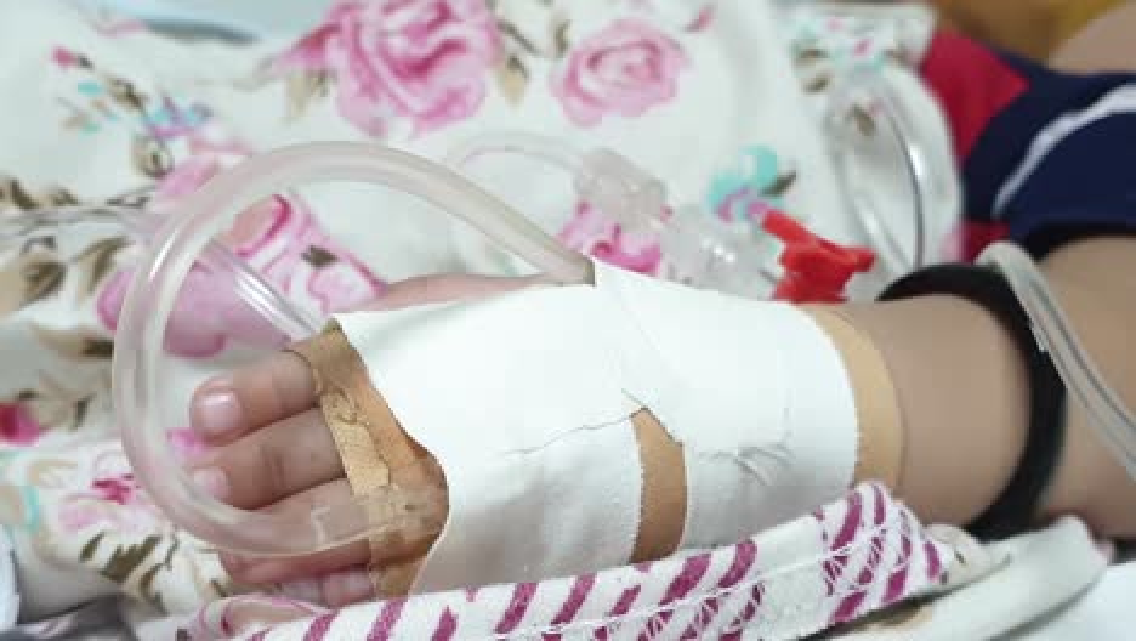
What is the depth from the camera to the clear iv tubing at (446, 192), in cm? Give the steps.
Opposite edges: (450, 169), (158, 506)
Actual span parallel to the image plane ≈ 6.2 cm
Span in pixels = √((450 - 158)² + (506 - 169)²) = 446 px
Focal length ≈ 2630 px
Distance from the camera = focal length × actual span / span in pixels = 2630 × 6.2 / 446 = 36.6 cm
